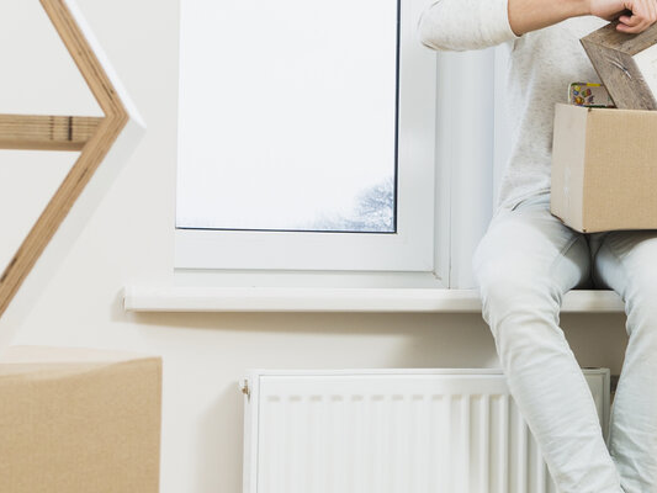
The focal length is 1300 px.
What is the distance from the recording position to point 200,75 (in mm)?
1828

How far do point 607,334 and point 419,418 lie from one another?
29cm

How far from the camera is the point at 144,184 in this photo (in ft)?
5.56

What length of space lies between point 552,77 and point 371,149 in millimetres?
324

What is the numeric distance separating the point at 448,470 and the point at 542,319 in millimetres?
250

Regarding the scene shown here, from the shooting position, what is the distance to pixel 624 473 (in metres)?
1.38

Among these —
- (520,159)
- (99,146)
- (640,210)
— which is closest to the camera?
(99,146)

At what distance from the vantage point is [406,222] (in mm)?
1826

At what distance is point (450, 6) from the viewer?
5.12ft

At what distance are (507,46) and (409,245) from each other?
1.02 ft

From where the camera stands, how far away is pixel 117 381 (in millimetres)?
839

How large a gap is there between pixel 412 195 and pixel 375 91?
153 mm

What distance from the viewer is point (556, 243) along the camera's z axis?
149 cm

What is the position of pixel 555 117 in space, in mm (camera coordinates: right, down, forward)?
(266, -153, 1531)

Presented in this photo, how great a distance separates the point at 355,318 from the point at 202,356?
19 cm

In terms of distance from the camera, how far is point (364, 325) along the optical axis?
5.57ft

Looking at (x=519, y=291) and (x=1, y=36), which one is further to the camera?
(x=1, y=36)

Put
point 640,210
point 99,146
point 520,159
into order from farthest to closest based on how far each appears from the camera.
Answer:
point 520,159, point 640,210, point 99,146

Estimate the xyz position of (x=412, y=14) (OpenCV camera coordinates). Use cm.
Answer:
(12, -32, 182)

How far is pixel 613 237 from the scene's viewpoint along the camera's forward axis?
4.86ft

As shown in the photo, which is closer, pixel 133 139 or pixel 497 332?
pixel 133 139

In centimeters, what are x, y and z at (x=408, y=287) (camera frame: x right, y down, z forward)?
(11, 6, 182)

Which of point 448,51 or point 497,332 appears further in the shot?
point 448,51
